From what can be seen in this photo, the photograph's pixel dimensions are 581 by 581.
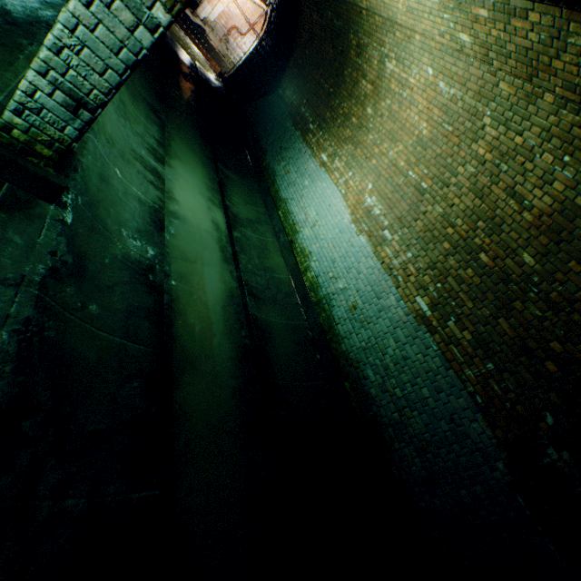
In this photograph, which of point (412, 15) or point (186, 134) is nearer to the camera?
point (412, 15)

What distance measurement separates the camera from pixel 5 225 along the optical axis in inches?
84.0

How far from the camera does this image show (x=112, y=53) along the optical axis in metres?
1.98

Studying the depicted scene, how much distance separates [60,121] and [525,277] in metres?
5.23

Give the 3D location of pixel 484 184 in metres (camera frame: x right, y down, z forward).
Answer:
(2.88, -1.57, 4.32)

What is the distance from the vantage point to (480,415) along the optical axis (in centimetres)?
382

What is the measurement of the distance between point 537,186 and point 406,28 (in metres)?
3.70

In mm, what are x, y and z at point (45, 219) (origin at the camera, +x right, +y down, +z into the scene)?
(-2043, -595, 2426)

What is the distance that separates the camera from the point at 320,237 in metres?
6.78

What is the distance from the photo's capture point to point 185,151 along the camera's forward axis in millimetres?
7023

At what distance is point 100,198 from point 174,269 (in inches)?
49.7

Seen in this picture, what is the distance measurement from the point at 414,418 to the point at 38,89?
534 cm

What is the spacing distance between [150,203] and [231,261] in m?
1.86

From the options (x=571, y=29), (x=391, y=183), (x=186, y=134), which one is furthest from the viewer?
(x=186, y=134)

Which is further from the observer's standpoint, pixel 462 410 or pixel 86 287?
pixel 462 410

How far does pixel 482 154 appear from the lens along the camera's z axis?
4.29 meters

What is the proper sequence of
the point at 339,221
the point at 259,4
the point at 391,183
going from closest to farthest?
the point at 391,183 → the point at 339,221 → the point at 259,4

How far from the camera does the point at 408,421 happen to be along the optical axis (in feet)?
14.1

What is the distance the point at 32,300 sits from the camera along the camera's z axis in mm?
1999

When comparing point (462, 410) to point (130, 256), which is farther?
point (462, 410)

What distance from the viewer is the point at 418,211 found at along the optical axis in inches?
210

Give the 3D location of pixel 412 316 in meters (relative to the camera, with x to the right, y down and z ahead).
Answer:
(2.03, 0.43, 4.82)

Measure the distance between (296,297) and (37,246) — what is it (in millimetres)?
4520
